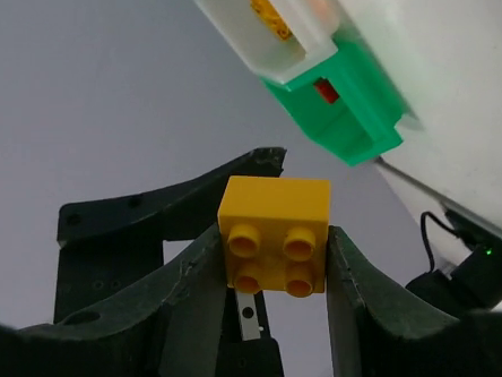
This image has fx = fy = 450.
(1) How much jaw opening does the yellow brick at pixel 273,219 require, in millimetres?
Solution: Probably around 30 millimetres.
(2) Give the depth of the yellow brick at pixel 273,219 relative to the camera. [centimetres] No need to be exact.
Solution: I'd estimate 12 centimetres.
